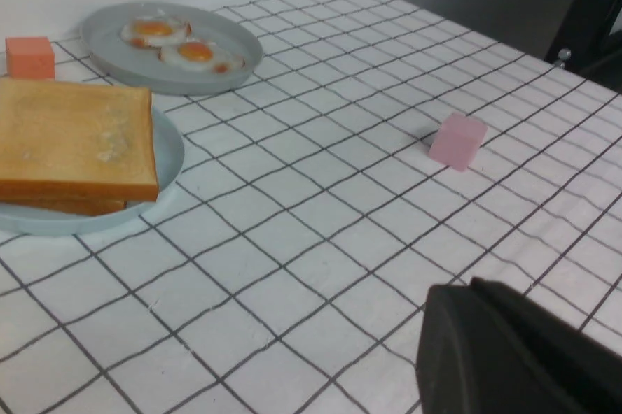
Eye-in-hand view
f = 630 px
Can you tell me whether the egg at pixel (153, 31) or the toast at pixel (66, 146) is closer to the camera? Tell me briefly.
The toast is the nearer one.
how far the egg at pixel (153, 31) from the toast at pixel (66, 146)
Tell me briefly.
Around 27.6cm, point to point.
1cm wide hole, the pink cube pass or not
no
